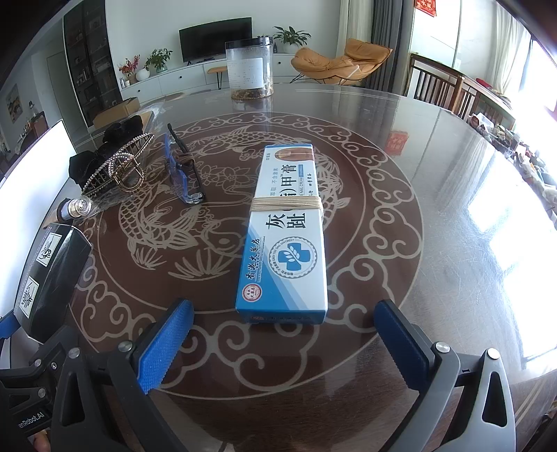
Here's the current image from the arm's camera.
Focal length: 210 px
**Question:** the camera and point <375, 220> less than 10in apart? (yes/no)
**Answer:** Yes

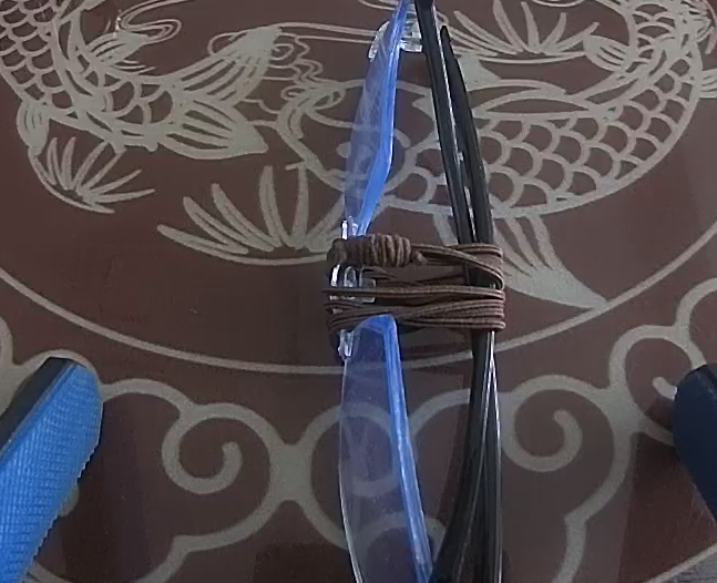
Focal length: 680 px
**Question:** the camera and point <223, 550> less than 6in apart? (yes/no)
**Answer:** Yes

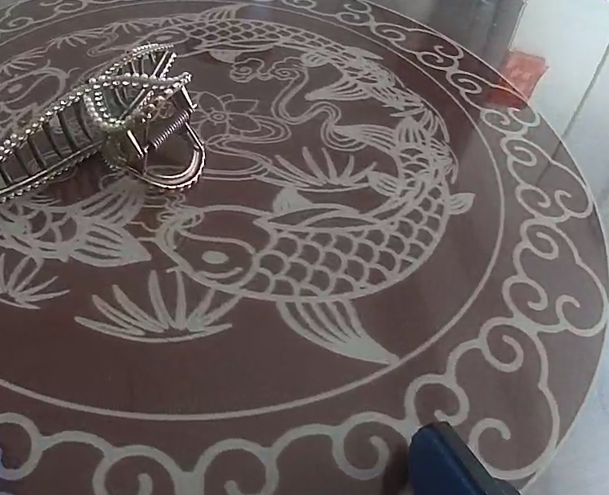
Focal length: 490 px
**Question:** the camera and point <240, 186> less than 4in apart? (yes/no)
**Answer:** No

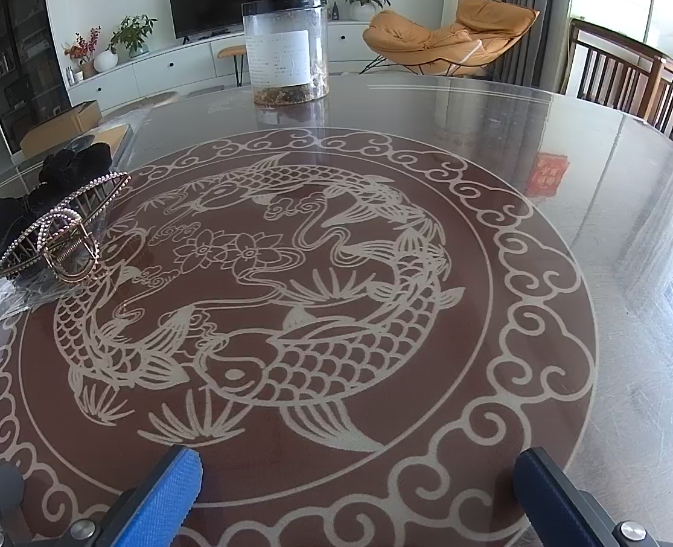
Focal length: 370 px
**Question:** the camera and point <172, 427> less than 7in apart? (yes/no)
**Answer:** Yes

